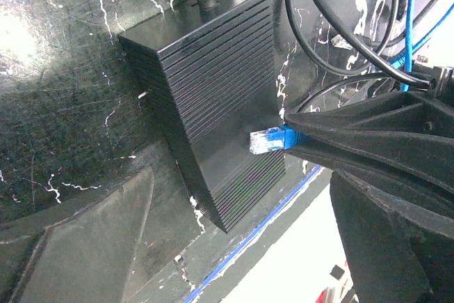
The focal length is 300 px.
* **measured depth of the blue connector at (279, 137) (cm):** 18.2
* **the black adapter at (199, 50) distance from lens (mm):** 124
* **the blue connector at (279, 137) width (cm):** 1.3
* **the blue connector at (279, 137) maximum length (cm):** 3.3
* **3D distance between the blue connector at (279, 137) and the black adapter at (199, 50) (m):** 0.079
